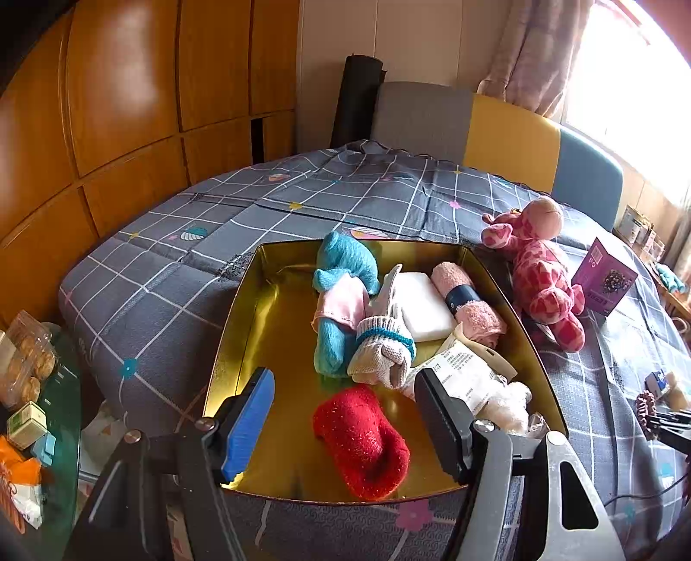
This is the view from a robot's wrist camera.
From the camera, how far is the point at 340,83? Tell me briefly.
Around 99.5 centimeters.
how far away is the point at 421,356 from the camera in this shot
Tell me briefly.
24.8 centimeters or so.
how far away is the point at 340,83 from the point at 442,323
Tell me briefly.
roughly 133.8 centimeters
